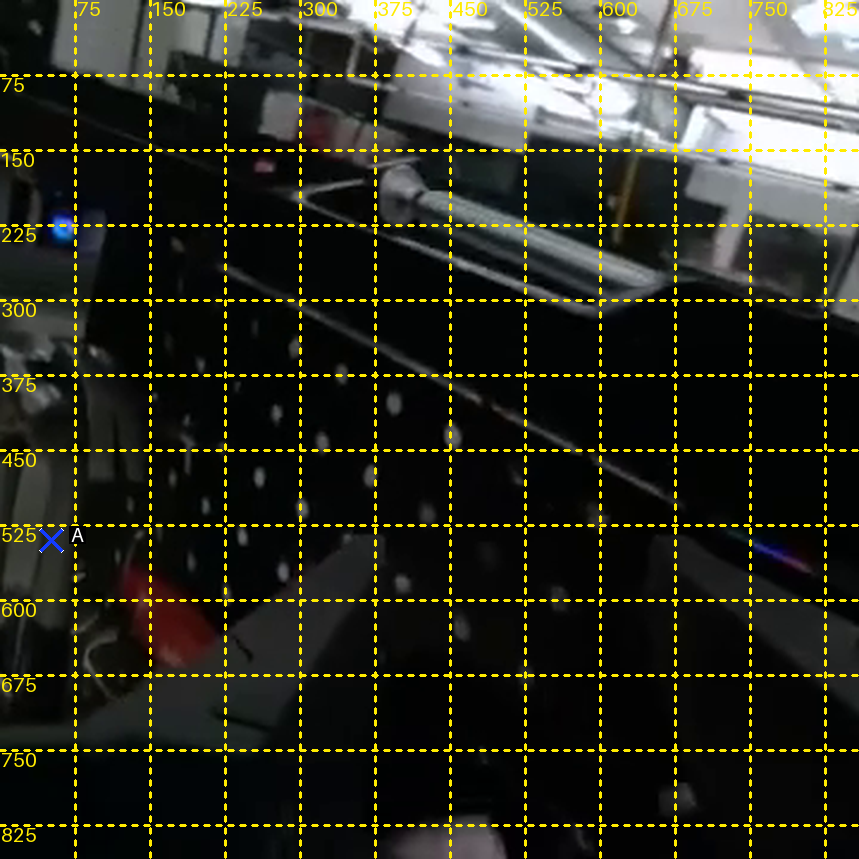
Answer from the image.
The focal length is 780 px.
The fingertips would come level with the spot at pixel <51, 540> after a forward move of 10 inches.
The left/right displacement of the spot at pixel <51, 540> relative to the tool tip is 8 inches to the left.
